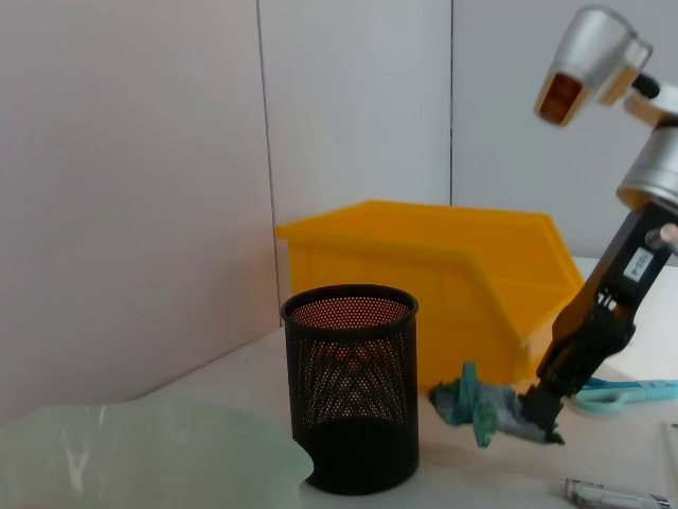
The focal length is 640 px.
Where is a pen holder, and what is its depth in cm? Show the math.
Pixel: (351, 387)
Endpoints: (289, 390), (416, 389)
Size in the image = sqrt((416 - 289)**2 + (390 - 389)**2) = 127 px
Actual size ~ 7.6 cm
Depth = focal length * actual size / size in the image = 640 * 7.6 / 127 = 38.3 cm
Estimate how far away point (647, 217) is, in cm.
34.3
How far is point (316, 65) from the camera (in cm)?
65.5
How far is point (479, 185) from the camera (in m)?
0.935
